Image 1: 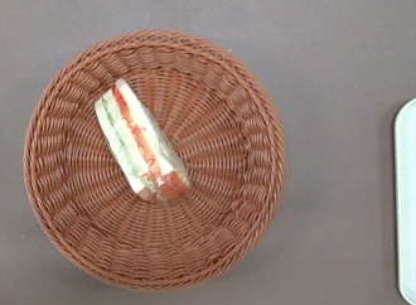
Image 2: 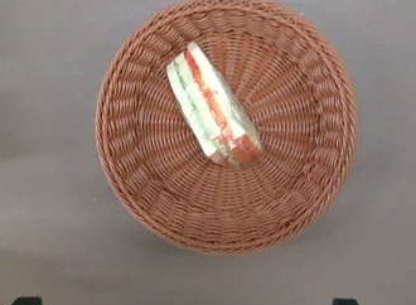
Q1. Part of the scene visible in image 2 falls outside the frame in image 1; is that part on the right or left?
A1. Left.

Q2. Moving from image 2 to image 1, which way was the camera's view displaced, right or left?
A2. Right.

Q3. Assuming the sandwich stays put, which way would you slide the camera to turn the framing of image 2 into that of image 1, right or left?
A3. Right.

